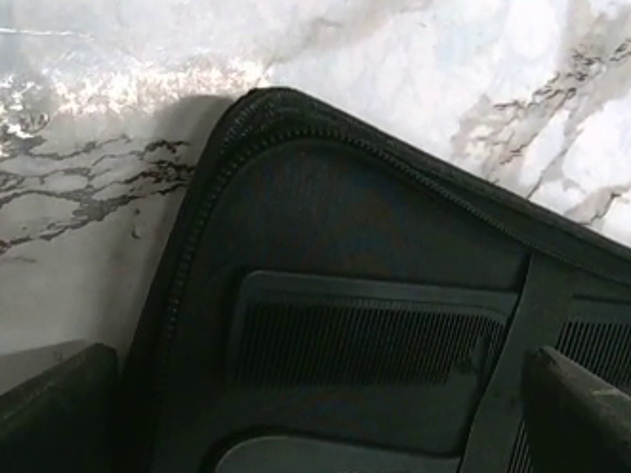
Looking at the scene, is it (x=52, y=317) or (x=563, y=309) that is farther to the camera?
(x=563, y=309)

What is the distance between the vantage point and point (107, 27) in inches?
5.83

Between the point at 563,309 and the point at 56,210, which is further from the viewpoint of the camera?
the point at 563,309

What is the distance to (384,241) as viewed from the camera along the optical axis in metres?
0.176

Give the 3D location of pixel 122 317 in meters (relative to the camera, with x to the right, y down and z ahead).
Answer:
(-0.040, 0.017, 0.156)

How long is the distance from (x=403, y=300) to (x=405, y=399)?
0.027m

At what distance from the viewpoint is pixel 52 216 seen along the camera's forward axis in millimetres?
146

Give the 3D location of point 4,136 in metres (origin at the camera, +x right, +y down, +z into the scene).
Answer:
(-0.056, -0.018, 0.139)

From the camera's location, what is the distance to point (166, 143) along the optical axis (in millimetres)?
157

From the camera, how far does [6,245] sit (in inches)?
5.56

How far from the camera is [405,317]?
18.3cm

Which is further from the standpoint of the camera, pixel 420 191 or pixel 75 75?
pixel 420 191

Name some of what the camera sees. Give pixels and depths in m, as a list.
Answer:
- comb [366,351]: 0.178 m

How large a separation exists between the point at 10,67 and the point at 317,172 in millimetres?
63

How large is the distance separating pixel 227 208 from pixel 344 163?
0.030m

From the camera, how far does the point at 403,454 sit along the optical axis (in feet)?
0.623

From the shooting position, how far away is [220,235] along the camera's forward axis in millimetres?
153

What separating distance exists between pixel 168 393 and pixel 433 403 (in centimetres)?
7.4
